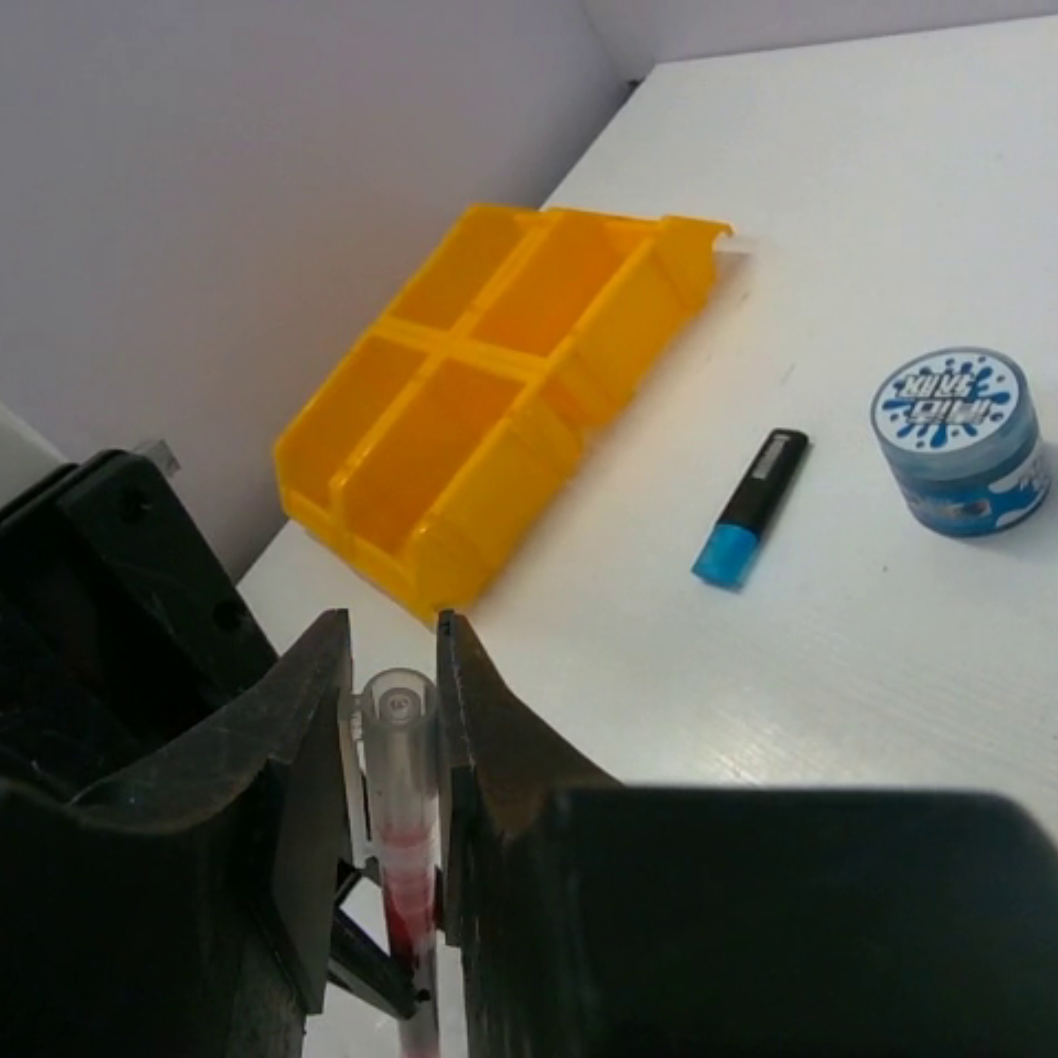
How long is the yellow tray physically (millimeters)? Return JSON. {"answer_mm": 343}
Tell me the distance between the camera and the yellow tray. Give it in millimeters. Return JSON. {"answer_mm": 676}
